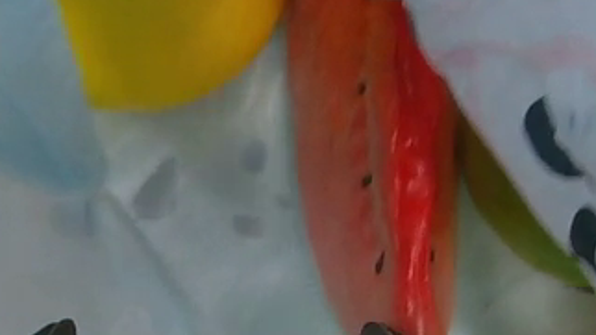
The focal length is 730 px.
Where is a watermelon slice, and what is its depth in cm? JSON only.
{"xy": [376, 169], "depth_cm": 15.2}
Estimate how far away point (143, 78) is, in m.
0.18
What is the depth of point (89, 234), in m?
0.22
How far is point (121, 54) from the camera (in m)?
0.17
